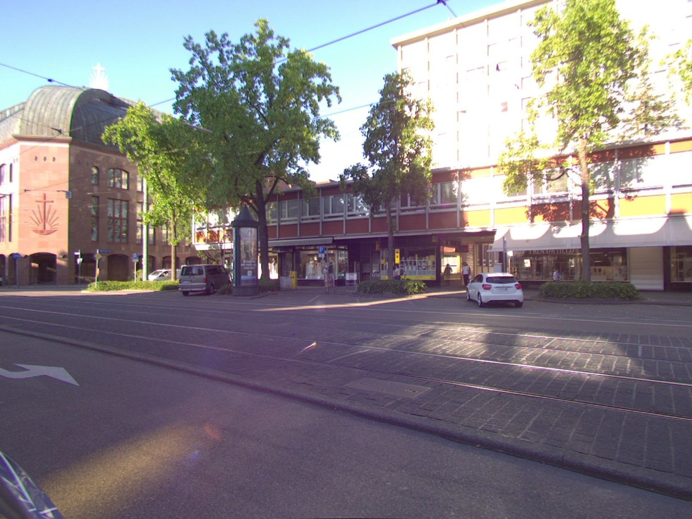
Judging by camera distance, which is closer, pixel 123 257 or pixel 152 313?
pixel 152 313

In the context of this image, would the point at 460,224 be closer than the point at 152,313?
No

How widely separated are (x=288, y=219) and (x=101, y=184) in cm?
3057

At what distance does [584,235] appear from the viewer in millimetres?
23661

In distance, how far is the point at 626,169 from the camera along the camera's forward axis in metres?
23.0

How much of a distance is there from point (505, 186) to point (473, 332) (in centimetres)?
1595

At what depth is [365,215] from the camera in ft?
107

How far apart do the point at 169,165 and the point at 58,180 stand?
79.2 ft

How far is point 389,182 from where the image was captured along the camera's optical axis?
78.9 ft

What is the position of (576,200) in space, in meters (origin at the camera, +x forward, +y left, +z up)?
(24.35, -13.21, 3.29)

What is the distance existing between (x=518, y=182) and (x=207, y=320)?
1617 cm

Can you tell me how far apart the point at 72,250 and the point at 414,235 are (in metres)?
41.5

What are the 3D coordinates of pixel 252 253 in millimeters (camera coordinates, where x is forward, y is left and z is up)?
(25970, 5577, 359)

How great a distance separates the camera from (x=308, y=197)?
31133 mm

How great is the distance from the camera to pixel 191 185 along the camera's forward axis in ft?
118

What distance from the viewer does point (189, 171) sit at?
31.0m

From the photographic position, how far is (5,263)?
51205 mm

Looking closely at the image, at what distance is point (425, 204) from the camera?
2559 centimetres

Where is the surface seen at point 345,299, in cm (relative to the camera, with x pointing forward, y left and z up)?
(2379, -1, -217)

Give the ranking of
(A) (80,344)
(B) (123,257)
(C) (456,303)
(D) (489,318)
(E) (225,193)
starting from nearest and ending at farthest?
(A) (80,344) < (D) (489,318) < (C) (456,303) < (E) (225,193) < (B) (123,257)

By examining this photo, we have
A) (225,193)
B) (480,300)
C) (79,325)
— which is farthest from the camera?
(225,193)

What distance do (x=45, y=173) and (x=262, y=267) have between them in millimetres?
34520
